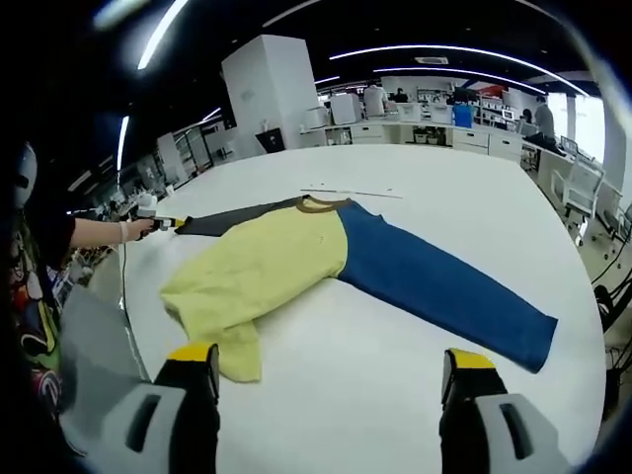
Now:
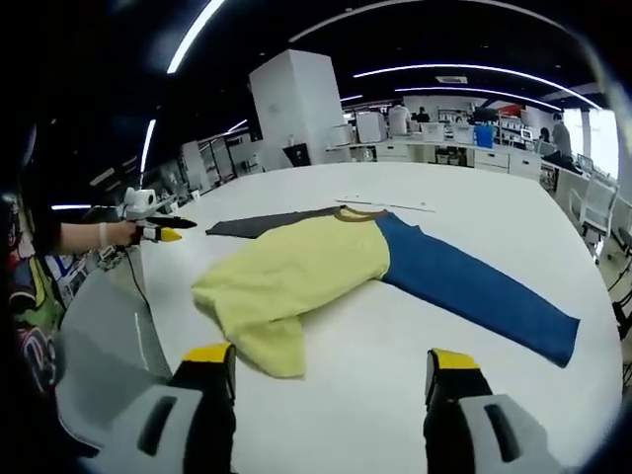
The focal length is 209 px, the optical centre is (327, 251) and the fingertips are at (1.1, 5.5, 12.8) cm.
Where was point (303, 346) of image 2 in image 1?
[258, 350]
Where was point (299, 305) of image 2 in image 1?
[253, 310]
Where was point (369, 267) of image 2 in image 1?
[326, 263]
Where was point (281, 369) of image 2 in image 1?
[239, 374]
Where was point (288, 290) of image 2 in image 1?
[247, 292]
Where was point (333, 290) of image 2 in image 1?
[289, 291]
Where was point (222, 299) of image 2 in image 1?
[186, 305]
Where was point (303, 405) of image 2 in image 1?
[260, 408]
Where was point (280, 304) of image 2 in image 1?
[239, 308]
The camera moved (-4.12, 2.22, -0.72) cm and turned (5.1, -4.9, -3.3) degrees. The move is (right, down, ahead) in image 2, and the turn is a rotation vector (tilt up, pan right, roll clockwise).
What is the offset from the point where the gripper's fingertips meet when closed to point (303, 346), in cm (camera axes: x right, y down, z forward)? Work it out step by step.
In image 1: (258, 350)
Lens distortion: too large to triangulate
Depth by eye: about 21.9 cm
Right of the camera: about -2.8 cm
Down from the camera: about 10.8 cm
Offset = (right, down, depth) - fingertips = (-2.8, 10.8, 21.9) - (1.1, 5.5, 12.8) = (-3.9, 5.3, 9.1) cm
If I closed now, would that point be between the fingertips? no
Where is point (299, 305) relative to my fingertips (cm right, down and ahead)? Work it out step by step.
In image 1: (253, 310)
Lens distortion: too large to triangulate
Depth by eye: about 23.9 cm
Right of the camera: about -3.3 cm
Down from the camera: about 6.4 cm
Offset = (right, down, depth) - fingertips = (-3.3, 6.4, 23.9) - (1.1, 5.5, 12.8) = (-4.4, 0.9, 11.1) cm
If I closed now, would that point be between the fingertips? no
